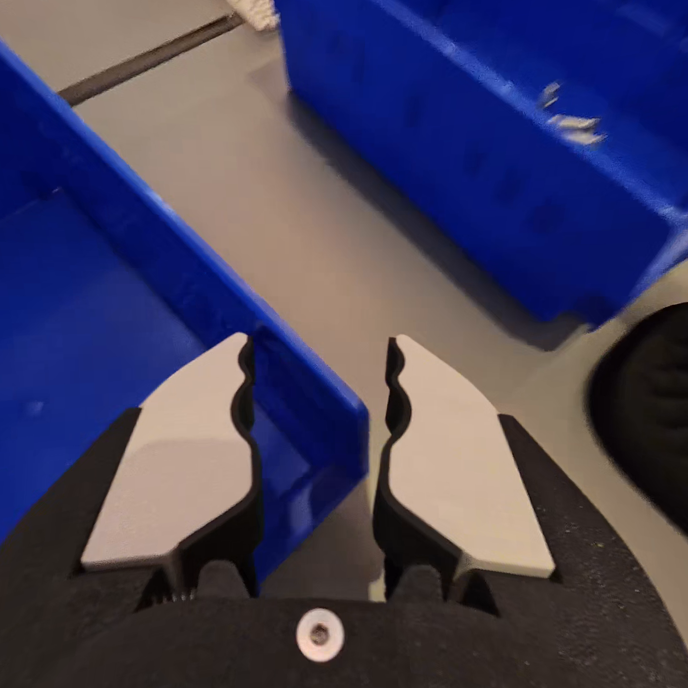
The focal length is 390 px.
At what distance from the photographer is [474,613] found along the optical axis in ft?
0.168

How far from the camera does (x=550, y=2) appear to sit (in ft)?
1.041

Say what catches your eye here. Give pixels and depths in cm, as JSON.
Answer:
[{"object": "blue bin", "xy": [11, 300], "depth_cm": 22.7}]

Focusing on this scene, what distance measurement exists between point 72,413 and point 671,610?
317 mm

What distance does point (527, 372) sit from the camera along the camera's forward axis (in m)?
0.233

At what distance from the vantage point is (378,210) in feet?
0.903

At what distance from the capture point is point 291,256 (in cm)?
25.6

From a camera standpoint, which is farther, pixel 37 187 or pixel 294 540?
pixel 37 187

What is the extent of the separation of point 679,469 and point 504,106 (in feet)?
0.618

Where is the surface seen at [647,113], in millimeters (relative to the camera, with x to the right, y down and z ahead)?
(221, -167, 308)

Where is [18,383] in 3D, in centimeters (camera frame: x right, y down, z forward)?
(-18.4, 2.3, 20.7)

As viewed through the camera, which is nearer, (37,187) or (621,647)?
(621,647)

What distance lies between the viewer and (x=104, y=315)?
0.745 ft

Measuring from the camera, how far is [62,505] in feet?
0.213

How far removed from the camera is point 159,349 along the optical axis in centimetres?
22.1

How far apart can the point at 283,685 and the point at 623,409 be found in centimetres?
22.3

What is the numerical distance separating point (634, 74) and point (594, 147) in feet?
0.181
